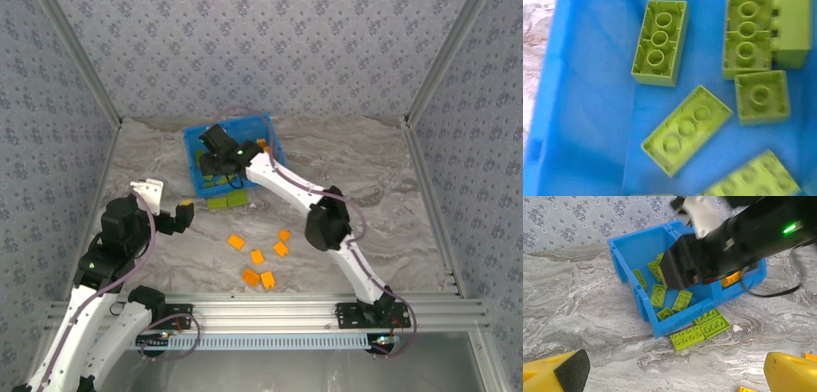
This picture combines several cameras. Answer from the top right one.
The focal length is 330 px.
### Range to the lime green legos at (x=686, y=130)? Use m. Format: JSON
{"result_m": 0.24}

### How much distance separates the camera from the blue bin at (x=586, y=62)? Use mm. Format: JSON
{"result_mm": 187}

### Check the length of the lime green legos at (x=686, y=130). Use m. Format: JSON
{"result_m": 0.06}

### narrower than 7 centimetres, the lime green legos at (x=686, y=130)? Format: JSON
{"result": true}

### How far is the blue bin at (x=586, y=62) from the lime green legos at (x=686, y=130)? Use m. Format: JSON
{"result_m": 0.09}

